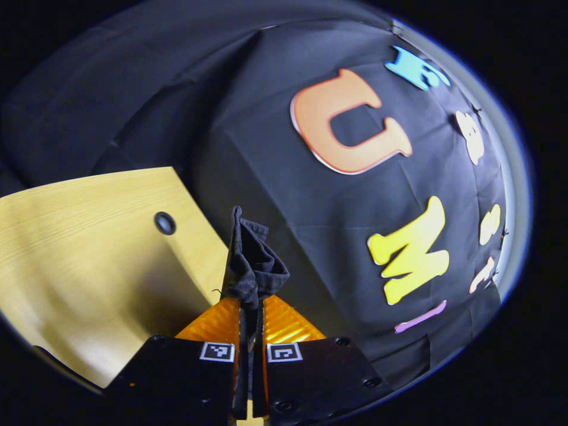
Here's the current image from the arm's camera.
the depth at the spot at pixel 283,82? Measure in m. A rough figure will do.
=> 0.38 metres from the camera.
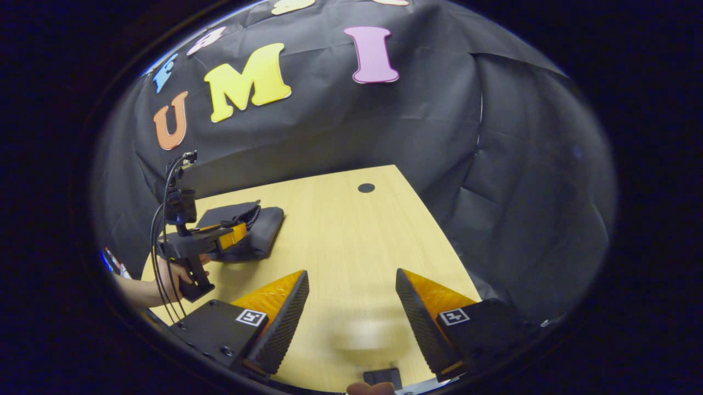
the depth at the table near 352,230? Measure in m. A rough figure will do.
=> 0.43 metres from the camera.
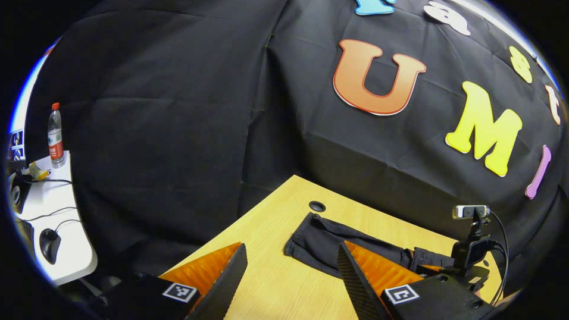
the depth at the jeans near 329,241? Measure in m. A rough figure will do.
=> 0.39 metres from the camera.
